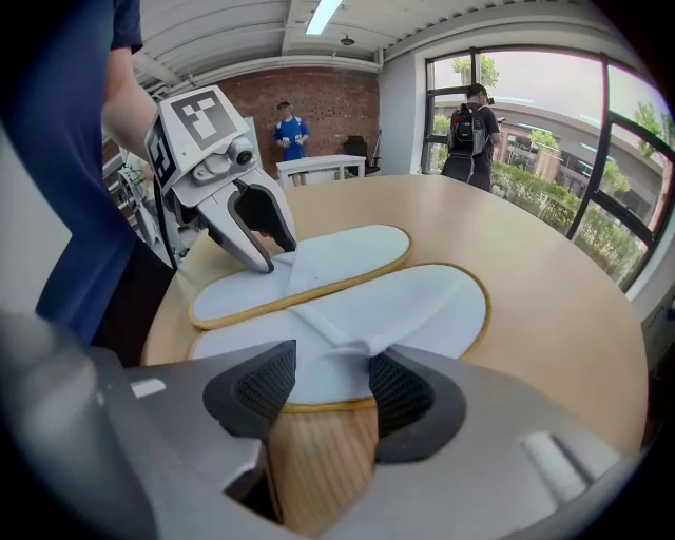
camera-to-spot at (x=194, y=317) distance: 4.9 inches
more distant: the spot at (x=210, y=211) or the spot at (x=252, y=172): The spot at (x=252, y=172)
the spot at (x=307, y=234) distance to camera: 9.6 inches
measured depth of the spot at (x=226, y=171): 4.9 inches
the spot at (x=242, y=154) distance to camera: 5.0 inches
